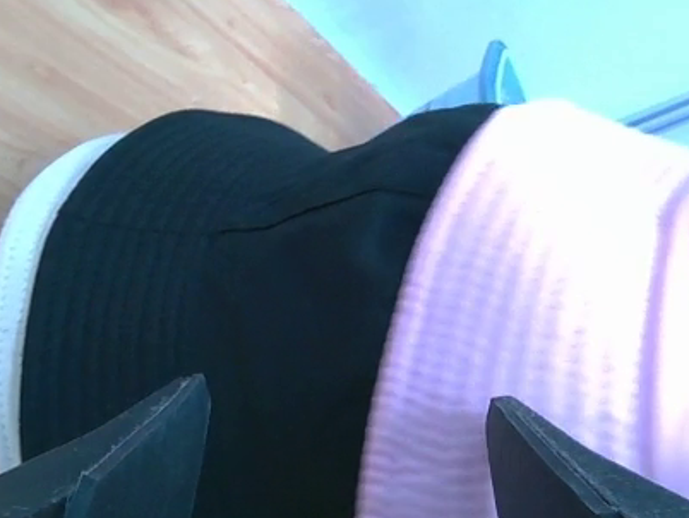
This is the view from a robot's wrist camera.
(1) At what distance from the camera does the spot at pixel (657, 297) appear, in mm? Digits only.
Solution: 158
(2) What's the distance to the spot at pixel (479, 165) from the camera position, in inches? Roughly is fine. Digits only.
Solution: 7
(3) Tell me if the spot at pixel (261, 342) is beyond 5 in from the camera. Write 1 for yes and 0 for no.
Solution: 1
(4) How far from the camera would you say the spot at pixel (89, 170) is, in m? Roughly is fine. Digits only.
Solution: 0.24
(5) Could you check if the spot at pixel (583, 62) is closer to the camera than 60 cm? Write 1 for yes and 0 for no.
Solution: 0
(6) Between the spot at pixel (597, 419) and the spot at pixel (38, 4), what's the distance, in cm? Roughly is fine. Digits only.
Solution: 39
